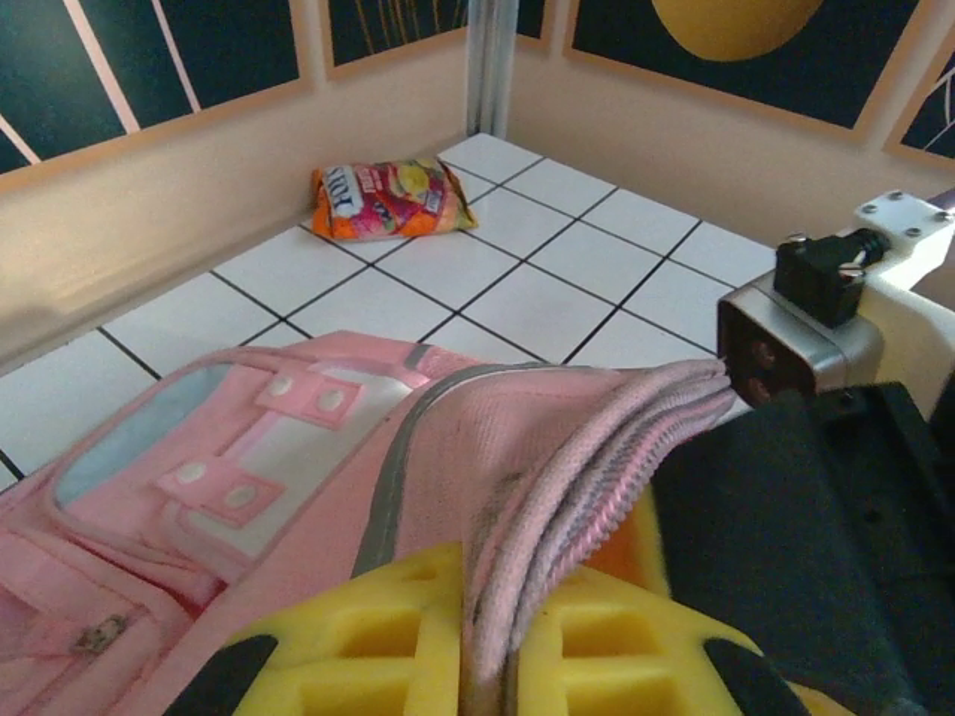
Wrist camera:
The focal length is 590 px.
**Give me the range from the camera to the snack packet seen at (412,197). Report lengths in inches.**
approximately 22.1 inches

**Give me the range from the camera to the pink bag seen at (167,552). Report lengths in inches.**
approximately 10.1 inches

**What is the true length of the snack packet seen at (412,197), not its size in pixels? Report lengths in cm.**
approximately 14.4 centimetres

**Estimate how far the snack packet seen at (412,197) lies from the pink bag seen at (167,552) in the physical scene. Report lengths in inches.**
approximately 15.5 inches

